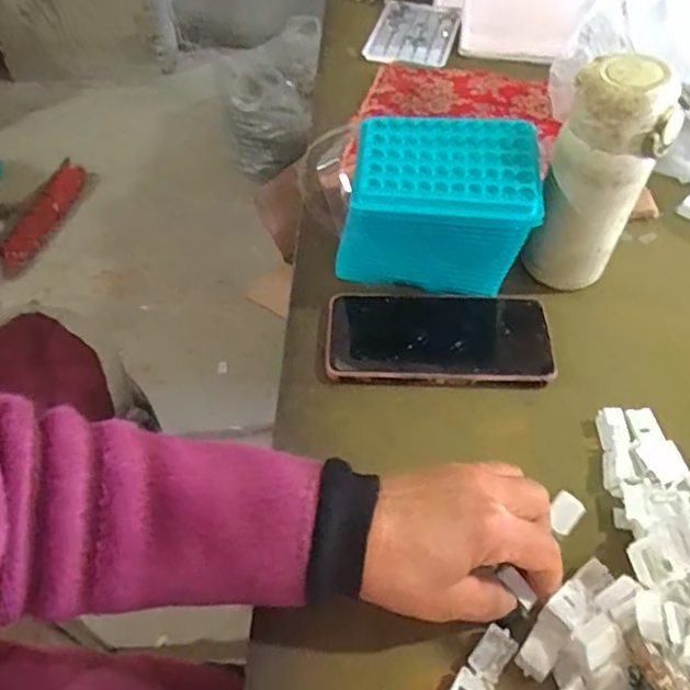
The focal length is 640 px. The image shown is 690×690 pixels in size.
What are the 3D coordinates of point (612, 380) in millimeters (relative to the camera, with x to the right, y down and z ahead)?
(207, 27, 494)

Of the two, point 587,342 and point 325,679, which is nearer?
point 325,679

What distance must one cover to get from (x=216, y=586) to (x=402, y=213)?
265 mm

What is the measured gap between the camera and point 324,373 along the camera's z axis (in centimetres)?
46.7

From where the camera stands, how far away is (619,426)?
42.8 cm

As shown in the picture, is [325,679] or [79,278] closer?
[325,679]

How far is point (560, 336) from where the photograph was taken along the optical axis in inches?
19.72

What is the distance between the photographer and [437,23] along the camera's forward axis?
2.462 feet

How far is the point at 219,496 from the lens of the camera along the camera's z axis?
0.320m

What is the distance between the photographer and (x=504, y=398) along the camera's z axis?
45.9 cm

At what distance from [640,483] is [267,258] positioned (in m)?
1.169

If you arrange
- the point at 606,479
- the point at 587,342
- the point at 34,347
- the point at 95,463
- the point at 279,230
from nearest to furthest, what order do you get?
the point at 95,463
the point at 606,479
the point at 587,342
the point at 34,347
the point at 279,230

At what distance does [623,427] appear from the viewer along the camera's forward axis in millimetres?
429

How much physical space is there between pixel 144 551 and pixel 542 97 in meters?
0.589

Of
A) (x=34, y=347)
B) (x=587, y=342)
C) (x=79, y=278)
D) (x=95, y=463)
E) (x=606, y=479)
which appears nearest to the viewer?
(x=95, y=463)

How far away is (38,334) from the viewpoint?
0.784 meters

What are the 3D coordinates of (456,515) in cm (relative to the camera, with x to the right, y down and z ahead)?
(5.5, 8.4, 31.6)

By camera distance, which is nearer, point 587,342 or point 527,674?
point 527,674

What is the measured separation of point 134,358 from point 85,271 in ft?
1.019

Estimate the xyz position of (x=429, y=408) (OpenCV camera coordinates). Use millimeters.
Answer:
(61, 46, 462)

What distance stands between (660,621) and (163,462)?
10.47 inches

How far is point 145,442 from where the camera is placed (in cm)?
33.6

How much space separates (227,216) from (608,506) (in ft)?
4.518
